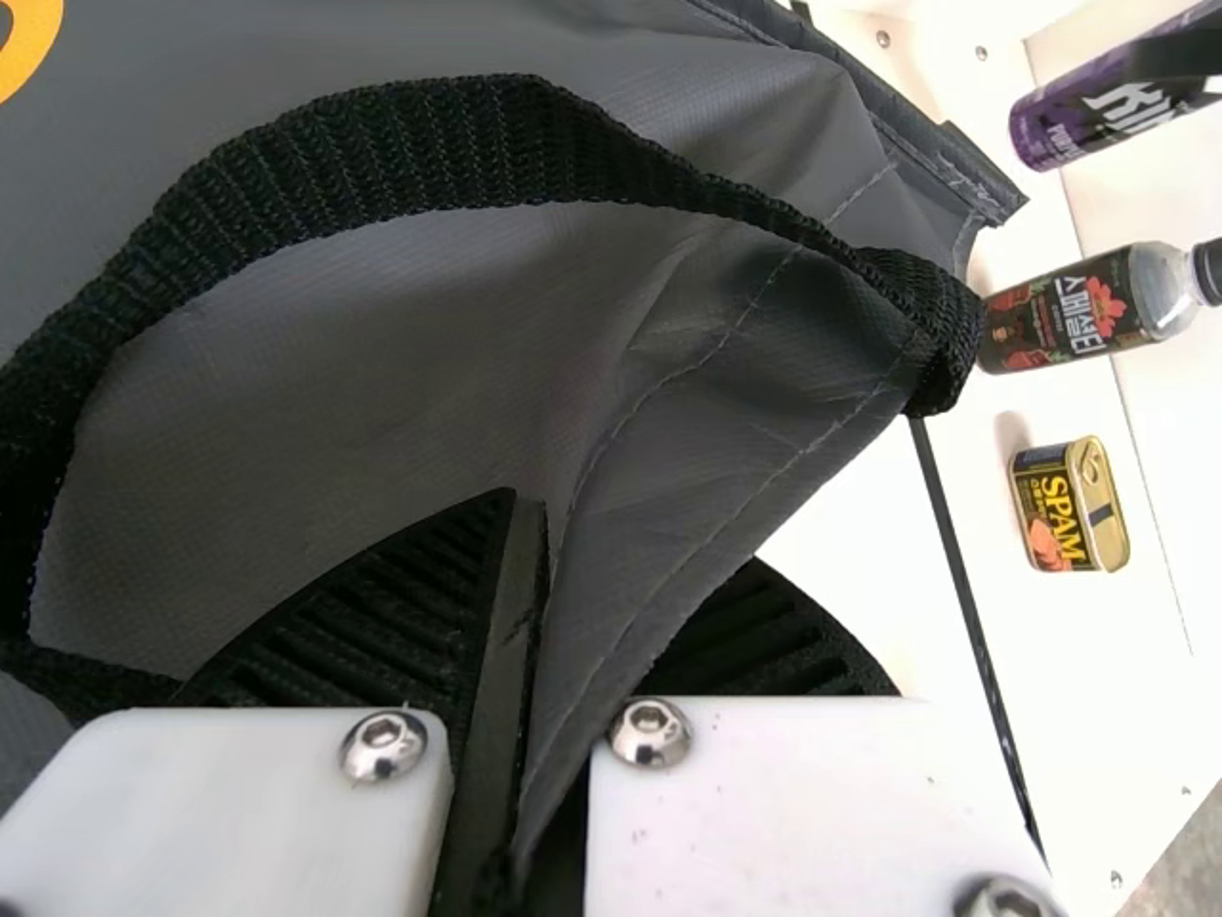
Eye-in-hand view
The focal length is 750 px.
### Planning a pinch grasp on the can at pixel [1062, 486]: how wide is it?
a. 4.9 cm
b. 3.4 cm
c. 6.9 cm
c. 6.9 cm

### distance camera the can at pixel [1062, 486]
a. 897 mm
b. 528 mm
b. 528 mm

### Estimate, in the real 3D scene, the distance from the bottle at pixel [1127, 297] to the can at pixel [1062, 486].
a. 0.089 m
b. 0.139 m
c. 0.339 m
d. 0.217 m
b. 0.139 m

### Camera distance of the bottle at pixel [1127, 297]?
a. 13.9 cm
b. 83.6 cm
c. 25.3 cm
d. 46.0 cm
d. 46.0 cm

